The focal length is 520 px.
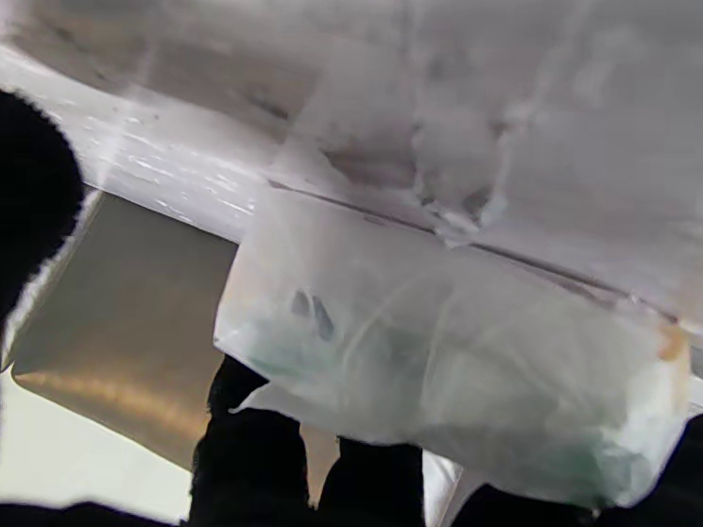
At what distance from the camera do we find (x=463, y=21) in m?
0.035

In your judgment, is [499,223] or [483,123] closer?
[483,123]

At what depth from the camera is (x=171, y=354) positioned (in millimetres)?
443

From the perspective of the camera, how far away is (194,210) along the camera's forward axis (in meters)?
0.307

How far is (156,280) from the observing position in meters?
0.458

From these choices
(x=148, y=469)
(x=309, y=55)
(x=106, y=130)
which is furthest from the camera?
(x=148, y=469)

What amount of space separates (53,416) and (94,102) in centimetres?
41.8

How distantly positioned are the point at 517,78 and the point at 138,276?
467 millimetres

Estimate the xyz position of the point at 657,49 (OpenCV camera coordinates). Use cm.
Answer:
(1.8, -1.3, 3.0)

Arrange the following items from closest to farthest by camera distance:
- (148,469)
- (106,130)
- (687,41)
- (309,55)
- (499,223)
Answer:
(687,41), (309,55), (499,223), (106,130), (148,469)

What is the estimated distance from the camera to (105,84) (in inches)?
3.60

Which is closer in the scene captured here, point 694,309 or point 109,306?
point 694,309

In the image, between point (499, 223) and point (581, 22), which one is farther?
point (499, 223)

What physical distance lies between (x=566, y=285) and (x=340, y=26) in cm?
6.1

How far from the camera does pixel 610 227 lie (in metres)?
0.060

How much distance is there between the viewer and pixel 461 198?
72mm

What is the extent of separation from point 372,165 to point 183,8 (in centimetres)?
3.3

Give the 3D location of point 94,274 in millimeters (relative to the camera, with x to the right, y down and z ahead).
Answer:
(-229, 9, 464)

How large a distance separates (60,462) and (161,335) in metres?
0.129

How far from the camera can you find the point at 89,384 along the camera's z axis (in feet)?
1.452

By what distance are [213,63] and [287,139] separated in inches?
0.75

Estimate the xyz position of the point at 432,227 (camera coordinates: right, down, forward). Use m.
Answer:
(0.014, -0.006, 0.089)

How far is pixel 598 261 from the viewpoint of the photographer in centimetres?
7.5
